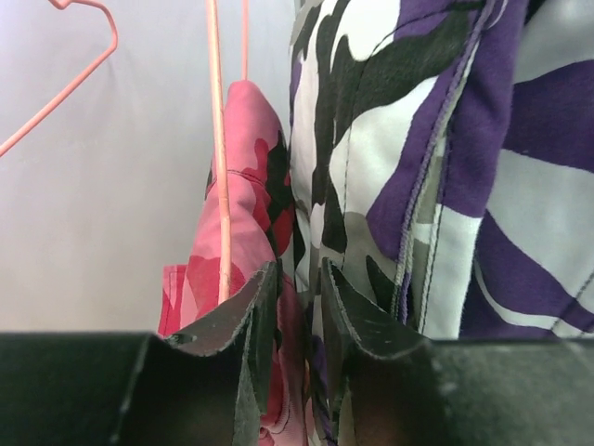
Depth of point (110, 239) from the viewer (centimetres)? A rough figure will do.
Depth: 41 cm.
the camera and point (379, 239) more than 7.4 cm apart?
yes
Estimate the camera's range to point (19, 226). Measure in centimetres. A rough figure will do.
34 cm.
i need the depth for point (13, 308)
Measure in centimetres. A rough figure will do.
I'd estimate 36 cm.
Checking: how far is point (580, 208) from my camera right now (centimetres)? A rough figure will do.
I'd estimate 10 cm.
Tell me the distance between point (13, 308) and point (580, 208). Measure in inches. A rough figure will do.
Roughly 18 in in a straight line.
